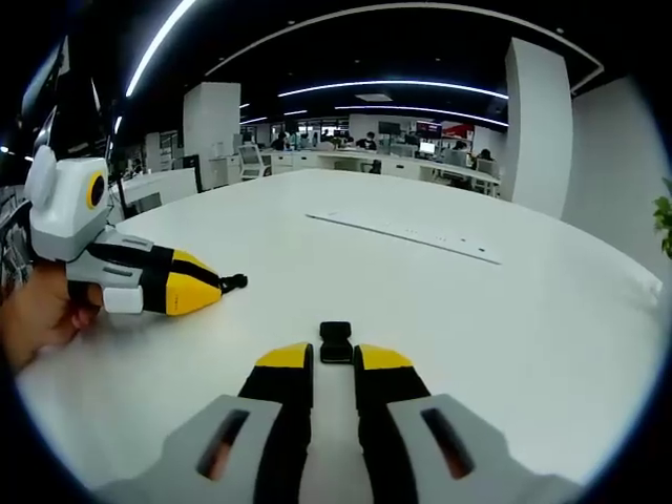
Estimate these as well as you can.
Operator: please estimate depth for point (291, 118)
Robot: The distance between the lens and point (291, 118) is 4953 mm.
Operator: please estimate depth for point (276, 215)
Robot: The distance between the lens and point (276, 215) is 348 mm.
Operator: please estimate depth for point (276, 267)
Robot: The distance between the lens and point (276, 267) is 209 mm.
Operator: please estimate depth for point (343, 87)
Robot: The distance between the lens and point (343, 87) is 4088 mm.
